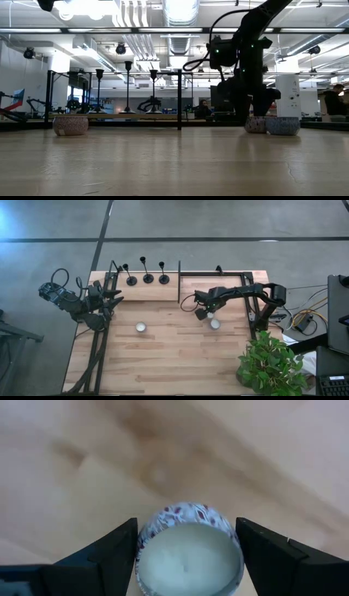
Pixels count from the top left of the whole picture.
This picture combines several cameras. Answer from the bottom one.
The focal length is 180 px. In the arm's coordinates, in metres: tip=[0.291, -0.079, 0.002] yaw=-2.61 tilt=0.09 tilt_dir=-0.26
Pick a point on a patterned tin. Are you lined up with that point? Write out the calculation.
Patterned tin: pixel (187, 549)
Spot straight below the gripper: (190, 528)
Error right in the picture: about -0.002 m
Error up in the picture: about -0.006 m
Picture right, in the arm's axes = (cos(yaw), sin(yaw)) = (cos(-2.61), sin(-2.61)) = (-0.862, -0.507)
Picture up, in the arm's axes = (-sin(yaw), cos(yaw)) = (0.507, -0.862)
Move = error right * picture right + error up * picture up = -0.002 * (-0.862, -0.507) + (-0.006) * (0.507, -0.862) = (-0.001, 0.006) m
New position = tip + move = (0.291, -0.079) + (-0.001, 0.006) = (0.290, -0.073) m
Distance to move = sqrt((-0.001)^2 + 0.006^2) = 0.006 m
Lined up (within 0.02 m)? 0.006 < 0.02, so yes
